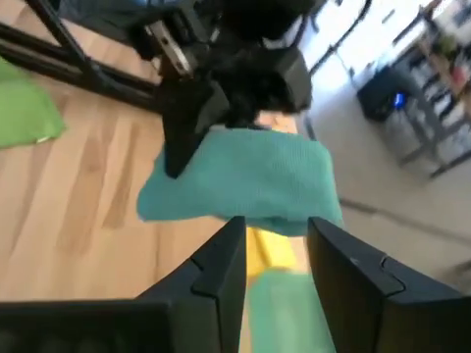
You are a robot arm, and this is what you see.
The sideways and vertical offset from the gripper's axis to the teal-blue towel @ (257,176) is 0.9 centimetres to the left and 2.1 centimetres down.
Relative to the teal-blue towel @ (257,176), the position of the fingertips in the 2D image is lower.
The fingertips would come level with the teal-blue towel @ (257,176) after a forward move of 10.5 centimetres.
